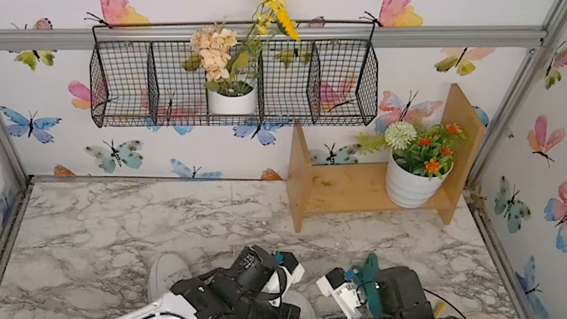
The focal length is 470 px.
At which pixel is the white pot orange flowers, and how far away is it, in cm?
(417, 162), 102.3 cm
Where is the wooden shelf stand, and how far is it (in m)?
(334, 189), 1.115 m
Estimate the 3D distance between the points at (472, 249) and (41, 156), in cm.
107.7
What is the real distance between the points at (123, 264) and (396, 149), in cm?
65.2
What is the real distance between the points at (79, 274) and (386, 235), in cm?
71.8
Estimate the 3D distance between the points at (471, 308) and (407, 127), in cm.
40.6
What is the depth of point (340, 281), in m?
0.782
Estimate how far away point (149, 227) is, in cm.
114.0
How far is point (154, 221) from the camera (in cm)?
115.0
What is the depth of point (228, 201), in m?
1.193
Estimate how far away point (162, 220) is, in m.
1.153
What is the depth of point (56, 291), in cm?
102.6
